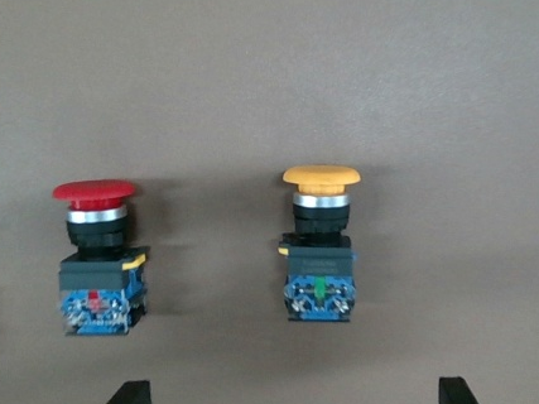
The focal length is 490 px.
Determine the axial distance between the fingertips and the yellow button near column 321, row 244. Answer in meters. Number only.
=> 0.095
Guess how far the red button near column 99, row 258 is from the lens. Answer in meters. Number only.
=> 0.253
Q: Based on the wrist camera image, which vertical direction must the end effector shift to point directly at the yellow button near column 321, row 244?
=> up
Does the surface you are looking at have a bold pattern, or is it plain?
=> Plain
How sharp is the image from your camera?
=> The image is slightly soft and grainy, but the objects are still easy to make out.
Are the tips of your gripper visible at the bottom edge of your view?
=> Yes, two dark tips
